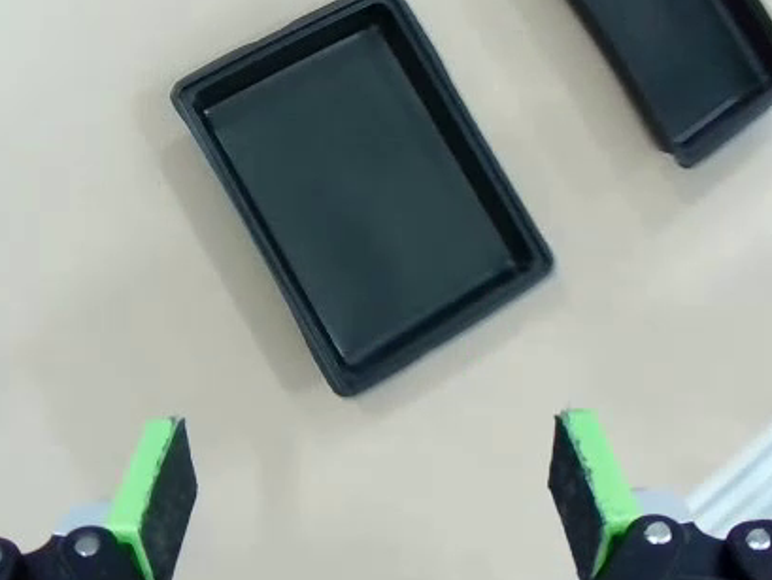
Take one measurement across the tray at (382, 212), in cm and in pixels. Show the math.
Real size ≈ 18.6 cm
Opposite edges: (281, 33), (449, 337)
Size in pixels = sqrt((449 - 281)^2 + (337 - 33)^2) = 347 px
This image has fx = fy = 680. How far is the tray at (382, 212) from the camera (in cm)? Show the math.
Depth = focal length * real size / size in pixels = 680 * 18.6 / 347 = 36.4 cm
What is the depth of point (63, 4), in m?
0.367
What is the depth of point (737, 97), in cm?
41.9
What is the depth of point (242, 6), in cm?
38.1
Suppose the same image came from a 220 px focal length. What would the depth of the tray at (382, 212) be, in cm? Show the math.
Depth = focal length * real size / size in pixels = 220 * 18.6 / 347 = 11.8 cm
